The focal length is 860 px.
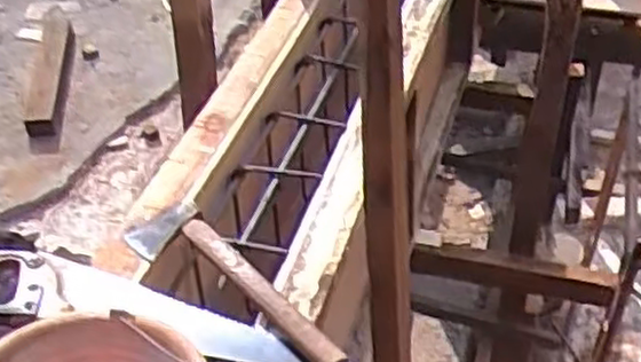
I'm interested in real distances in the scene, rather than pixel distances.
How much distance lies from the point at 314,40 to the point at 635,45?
0.870m

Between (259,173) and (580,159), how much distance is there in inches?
38.45

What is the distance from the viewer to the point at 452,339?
211.8 cm

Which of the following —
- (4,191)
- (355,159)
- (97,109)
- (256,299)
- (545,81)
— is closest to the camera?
(256,299)

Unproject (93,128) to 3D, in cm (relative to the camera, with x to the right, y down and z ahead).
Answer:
(-51.5, -11.8, 195.0)

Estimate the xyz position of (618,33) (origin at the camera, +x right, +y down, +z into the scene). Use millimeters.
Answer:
(705, -348, 2026)

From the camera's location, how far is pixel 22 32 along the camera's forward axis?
2.210m

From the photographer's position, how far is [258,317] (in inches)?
39.69

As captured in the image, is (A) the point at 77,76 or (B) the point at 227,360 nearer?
(B) the point at 227,360

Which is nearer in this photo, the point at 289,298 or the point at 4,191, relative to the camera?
the point at 289,298

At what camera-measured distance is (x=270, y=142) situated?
1.392 m

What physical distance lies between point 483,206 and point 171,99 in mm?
955

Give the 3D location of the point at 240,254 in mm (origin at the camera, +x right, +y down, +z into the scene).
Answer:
(-99, 92, 1065)

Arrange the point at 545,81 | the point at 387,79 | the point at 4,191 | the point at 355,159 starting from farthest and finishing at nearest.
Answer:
the point at 4,191
the point at 545,81
the point at 355,159
the point at 387,79

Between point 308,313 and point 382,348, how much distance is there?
0.226 m

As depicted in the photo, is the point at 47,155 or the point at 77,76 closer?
the point at 47,155

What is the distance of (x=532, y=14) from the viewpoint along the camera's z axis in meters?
1.987

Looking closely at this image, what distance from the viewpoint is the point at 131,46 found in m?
2.116

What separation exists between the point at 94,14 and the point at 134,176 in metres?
0.591

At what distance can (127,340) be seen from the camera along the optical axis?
2.841ft

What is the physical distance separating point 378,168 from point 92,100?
1.214 metres

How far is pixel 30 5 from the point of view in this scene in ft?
7.446

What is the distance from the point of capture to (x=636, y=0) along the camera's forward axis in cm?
198.2
